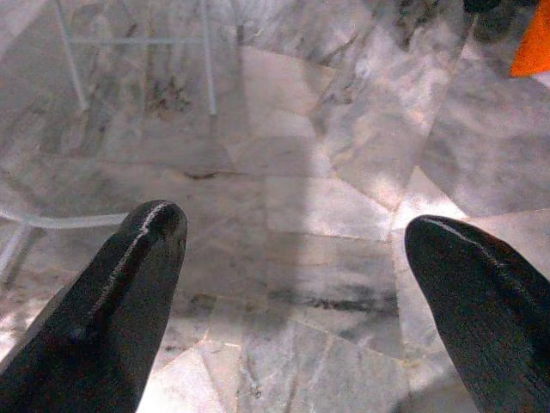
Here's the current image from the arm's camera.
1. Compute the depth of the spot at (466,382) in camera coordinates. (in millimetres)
77 mm.
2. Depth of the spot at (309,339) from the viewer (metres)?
0.682 m.
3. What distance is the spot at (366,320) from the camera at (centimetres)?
69.3 cm.
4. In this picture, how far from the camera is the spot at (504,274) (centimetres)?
6.6 cm.
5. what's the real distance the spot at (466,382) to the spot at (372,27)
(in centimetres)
122.2 cm.
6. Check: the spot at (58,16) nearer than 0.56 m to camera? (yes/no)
No.
